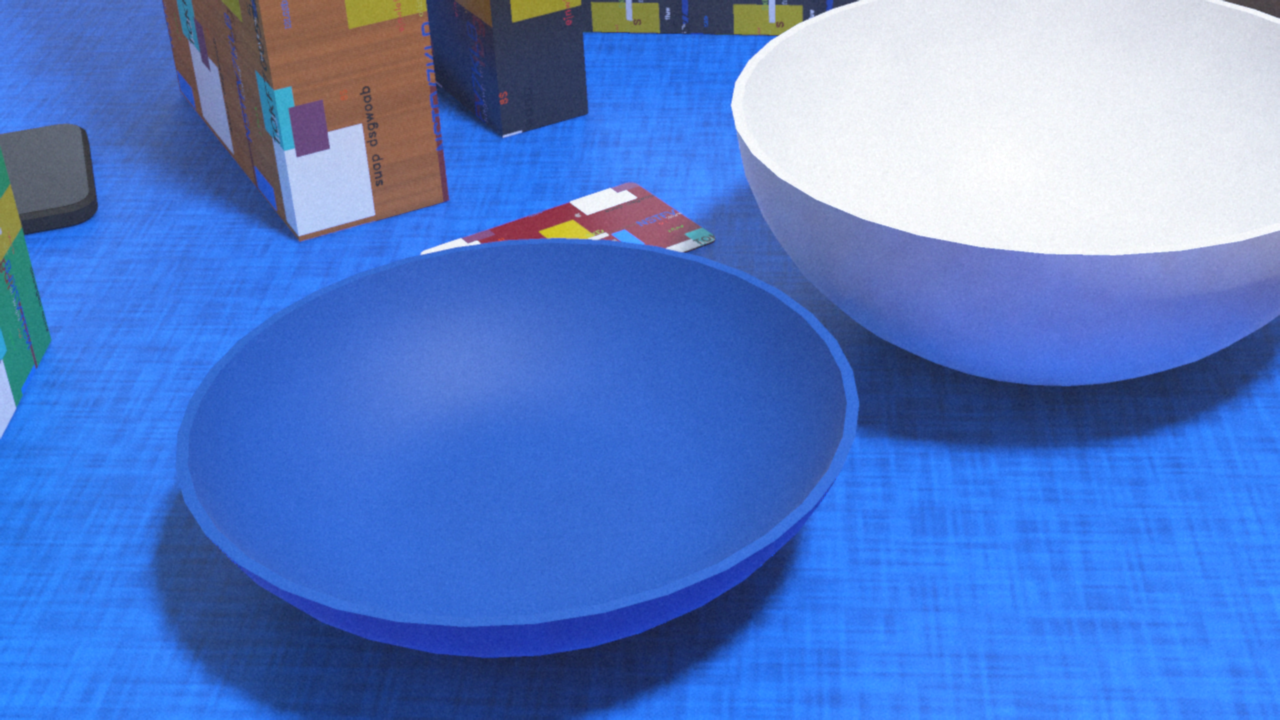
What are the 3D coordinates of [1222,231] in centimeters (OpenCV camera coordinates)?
(18.2, -4.0, 56.2)

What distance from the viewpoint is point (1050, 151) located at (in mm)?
602

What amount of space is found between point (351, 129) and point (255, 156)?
5.2 centimetres

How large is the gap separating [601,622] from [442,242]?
25.1 cm

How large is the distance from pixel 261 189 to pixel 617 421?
205mm

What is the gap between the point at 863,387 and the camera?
52.6 centimetres

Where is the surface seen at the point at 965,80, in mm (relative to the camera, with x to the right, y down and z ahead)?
(109, -94, 605)

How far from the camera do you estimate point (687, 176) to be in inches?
25.42

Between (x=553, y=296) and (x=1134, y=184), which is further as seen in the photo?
(x=1134, y=184)

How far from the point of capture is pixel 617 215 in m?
0.622

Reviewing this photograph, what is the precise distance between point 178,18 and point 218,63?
53 mm

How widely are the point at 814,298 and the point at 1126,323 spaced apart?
0.131m

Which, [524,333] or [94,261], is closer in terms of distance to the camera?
[524,333]

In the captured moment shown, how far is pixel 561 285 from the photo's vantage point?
1.723 ft

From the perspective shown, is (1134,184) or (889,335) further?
(1134,184)

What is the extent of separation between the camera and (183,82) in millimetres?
718

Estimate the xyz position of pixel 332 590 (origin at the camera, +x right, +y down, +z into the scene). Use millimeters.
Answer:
(-75, 56, 441)

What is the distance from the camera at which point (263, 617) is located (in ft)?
1.483

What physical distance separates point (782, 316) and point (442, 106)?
0.261m

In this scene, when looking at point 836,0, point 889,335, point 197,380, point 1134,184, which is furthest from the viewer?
point 836,0

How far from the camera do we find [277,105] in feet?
1.934

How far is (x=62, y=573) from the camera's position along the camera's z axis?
47.1cm

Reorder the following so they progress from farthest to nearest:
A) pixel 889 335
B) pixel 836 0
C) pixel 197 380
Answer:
pixel 836 0, pixel 197 380, pixel 889 335
